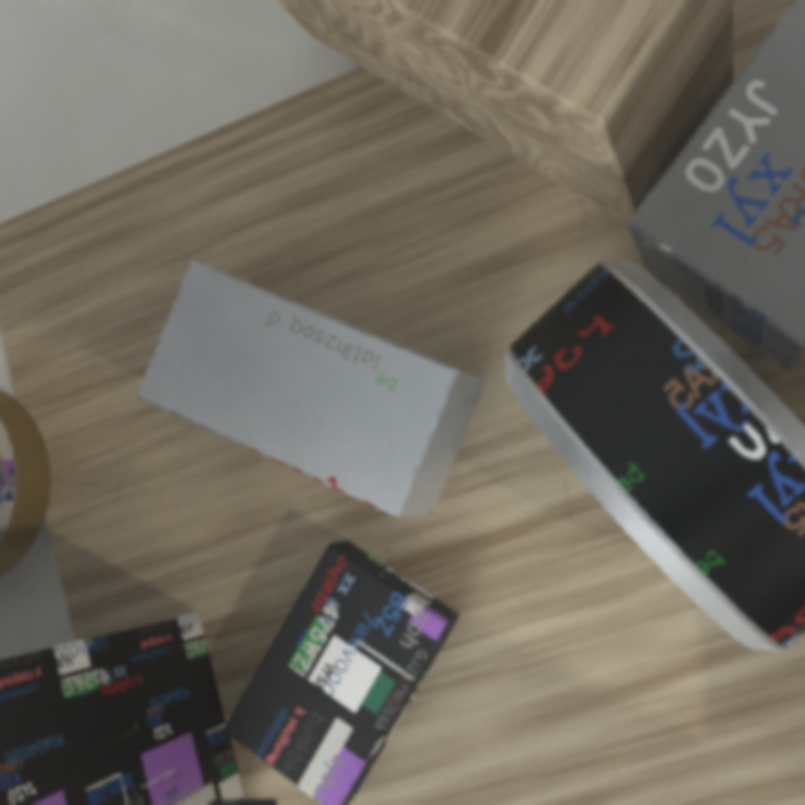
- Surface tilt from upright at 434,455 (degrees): 1
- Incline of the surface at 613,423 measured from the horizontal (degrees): 15
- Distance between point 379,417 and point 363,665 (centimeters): 6
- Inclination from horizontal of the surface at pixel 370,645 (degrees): 0
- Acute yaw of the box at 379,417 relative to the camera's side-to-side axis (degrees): 24
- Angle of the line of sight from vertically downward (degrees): 19
